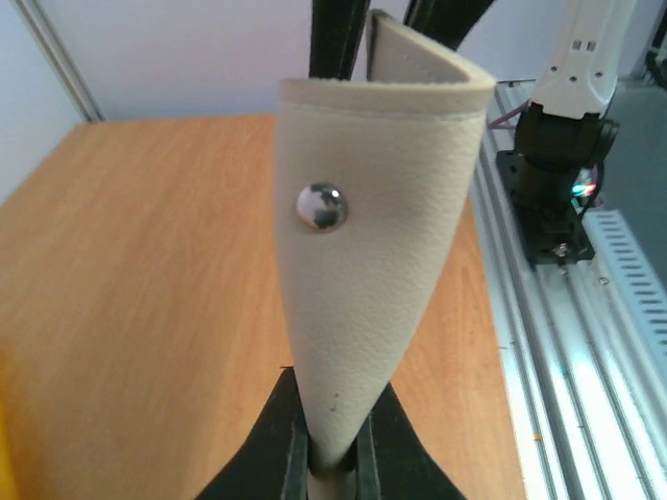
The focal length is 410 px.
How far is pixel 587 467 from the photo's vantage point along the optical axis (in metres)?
0.309

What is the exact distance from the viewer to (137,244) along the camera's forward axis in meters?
0.532

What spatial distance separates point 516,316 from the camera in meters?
0.406

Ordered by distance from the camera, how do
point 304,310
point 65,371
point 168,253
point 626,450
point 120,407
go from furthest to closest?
point 168,253 → point 65,371 → point 120,407 → point 626,450 → point 304,310

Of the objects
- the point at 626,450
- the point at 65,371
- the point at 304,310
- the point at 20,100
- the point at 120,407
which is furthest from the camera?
the point at 20,100

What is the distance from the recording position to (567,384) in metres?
0.353

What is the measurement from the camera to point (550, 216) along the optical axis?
46.6 cm

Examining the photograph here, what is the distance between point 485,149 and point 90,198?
59.1 cm

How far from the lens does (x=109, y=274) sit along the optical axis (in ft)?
1.639

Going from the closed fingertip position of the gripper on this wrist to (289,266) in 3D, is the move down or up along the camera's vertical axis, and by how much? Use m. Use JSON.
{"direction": "up", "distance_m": 0.031}

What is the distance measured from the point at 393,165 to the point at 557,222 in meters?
0.485

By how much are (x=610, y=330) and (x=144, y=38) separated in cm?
79.1

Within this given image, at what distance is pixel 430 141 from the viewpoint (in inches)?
1.77

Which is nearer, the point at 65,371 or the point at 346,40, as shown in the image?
the point at 346,40

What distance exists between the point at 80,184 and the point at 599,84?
2.268ft

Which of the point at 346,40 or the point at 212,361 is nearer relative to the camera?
the point at 346,40

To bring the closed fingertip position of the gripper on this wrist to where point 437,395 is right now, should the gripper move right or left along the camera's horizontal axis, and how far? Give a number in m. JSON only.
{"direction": "right", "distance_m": 0.094}

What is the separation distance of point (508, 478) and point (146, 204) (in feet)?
1.782

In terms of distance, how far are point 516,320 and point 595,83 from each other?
226 mm

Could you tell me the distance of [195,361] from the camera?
40.5 centimetres

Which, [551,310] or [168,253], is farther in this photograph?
[168,253]

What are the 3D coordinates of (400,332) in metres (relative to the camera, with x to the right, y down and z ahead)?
(0.010, 0.012, 0.058)

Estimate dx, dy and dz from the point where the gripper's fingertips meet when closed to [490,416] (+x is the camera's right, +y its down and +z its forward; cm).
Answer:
(13.5, 10.9, 24.7)

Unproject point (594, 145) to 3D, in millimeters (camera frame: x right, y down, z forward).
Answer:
(255, -98, 389)

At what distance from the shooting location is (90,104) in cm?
78.7

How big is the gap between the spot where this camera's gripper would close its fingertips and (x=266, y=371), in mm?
314

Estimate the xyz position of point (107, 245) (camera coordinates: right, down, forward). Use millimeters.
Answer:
(-294, -2, 536)
